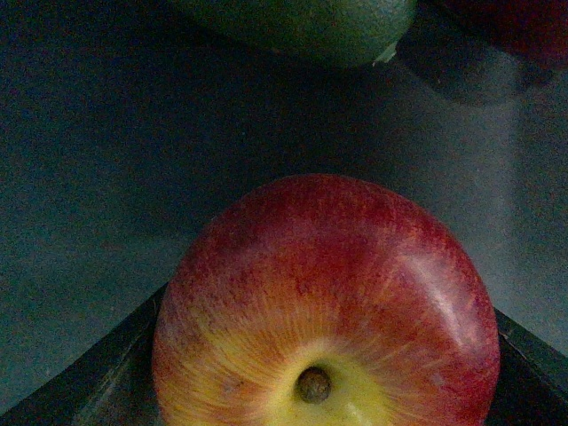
- which one closer to camera, the apple @ (327, 301) or the dark table @ (106, 177)?
= apple
- Which of the spot at pixel (303, 401) and the spot at pixel (319, 162) is at the greater distance from the camera?
= spot at pixel (319, 162)
- Is the spot at pixel (30, 89) less than 22 cm out from the lens? (Y/N)
= Y.
- Answer this for the image: the spot at pixel (30, 262) closer to the camera than the spot at pixel (475, 335)? (Y/N)
= N.
- Compute the depth of the spot at pixel (273, 140) in camera coordinates. Answer in cm. Number only.
= 13
- dist the dark table @ (106, 177) to the apple @ (327, 301)? Answer in cm. Number only.
= 10
